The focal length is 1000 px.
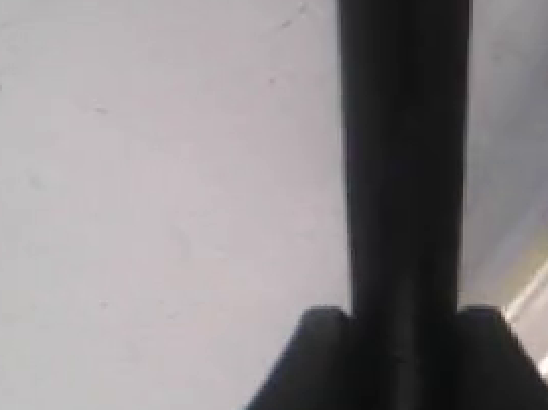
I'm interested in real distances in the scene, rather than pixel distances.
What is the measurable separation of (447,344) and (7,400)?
143 mm

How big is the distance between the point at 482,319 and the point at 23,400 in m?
0.138

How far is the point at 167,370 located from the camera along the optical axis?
0.637 ft

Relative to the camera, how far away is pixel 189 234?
6.49 inches

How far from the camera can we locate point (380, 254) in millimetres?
102

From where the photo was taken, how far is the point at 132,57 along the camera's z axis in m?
0.143

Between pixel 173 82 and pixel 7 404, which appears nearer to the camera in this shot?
pixel 173 82

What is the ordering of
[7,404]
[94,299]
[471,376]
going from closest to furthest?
[471,376] → [94,299] → [7,404]

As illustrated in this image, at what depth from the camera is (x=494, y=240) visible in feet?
0.453

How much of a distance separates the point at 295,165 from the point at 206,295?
0.039 meters

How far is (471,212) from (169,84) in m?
0.046

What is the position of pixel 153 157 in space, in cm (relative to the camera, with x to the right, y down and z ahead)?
(-1.8, -0.7, 15.5)

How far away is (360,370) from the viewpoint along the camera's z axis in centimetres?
10.7

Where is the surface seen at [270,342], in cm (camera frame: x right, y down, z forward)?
(0.0, 2.3, 17.6)

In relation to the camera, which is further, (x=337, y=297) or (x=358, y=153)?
(x=337, y=297)

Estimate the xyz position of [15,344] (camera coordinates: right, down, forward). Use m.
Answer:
(-0.050, 0.027, 0.208)

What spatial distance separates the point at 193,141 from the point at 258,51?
0.022 meters

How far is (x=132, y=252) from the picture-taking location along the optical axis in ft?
0.569

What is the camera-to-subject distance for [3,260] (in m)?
0.191

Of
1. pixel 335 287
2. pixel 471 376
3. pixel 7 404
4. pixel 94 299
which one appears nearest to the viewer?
pixel 471 376

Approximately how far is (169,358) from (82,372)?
0.079 feet

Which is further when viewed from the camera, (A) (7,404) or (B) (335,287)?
(A) (7,404)

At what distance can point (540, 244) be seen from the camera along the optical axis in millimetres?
130
